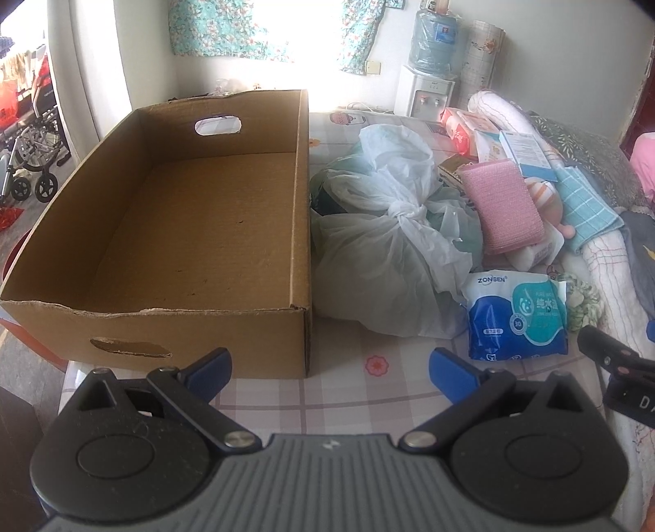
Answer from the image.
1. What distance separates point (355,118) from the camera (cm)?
Around 60.1 centimeters.
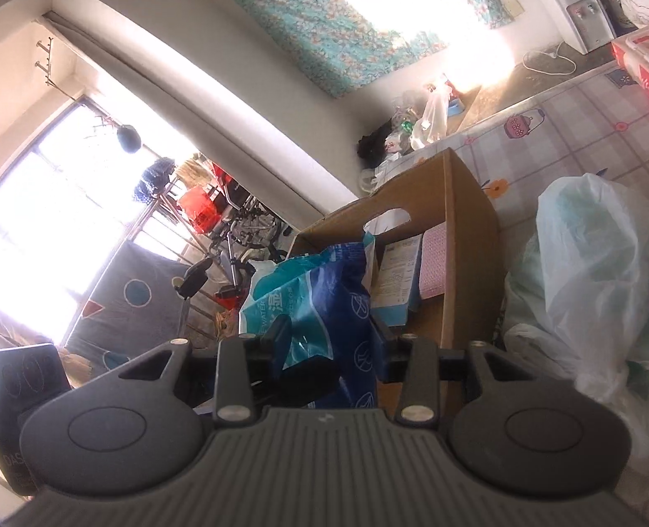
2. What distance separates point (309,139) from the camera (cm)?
Around 157.4 centimeters.
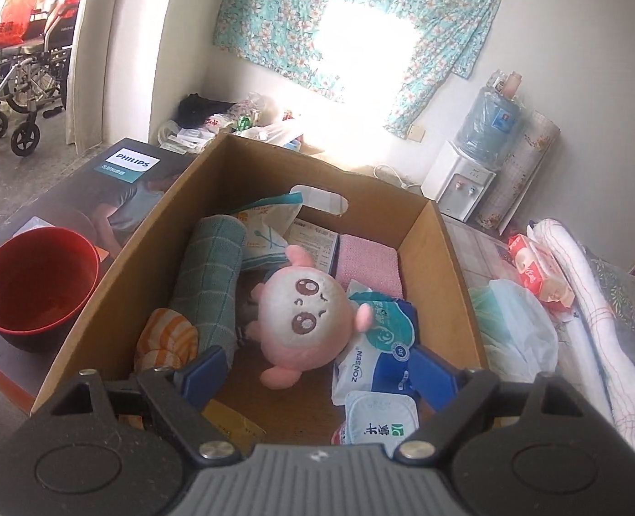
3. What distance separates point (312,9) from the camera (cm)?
Around 141.8 centimeters.
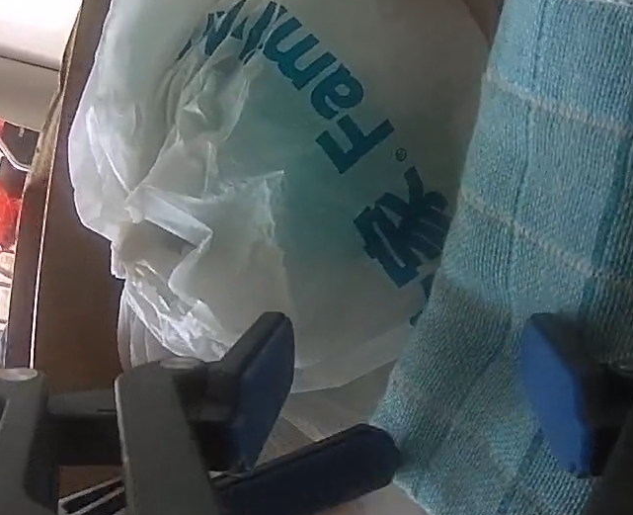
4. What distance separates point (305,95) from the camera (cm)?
Around 21.7 centimeters.
